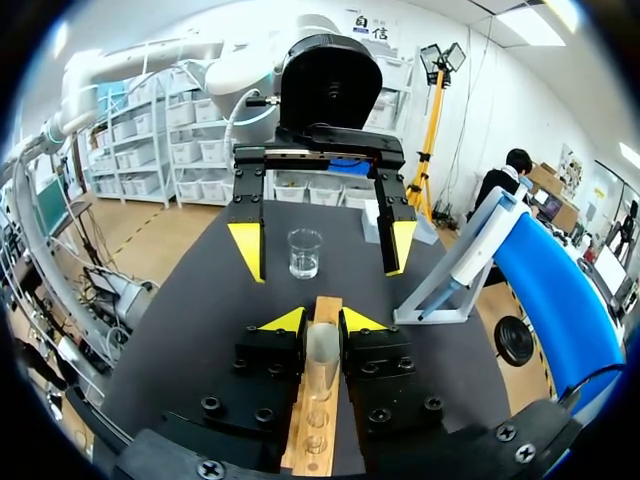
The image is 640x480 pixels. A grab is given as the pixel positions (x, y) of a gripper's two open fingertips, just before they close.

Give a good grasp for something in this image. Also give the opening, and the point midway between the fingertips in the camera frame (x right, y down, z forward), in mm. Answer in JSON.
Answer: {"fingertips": [[283, 251], [326, 252]], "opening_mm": 85, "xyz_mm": [-38, 37, 414]}

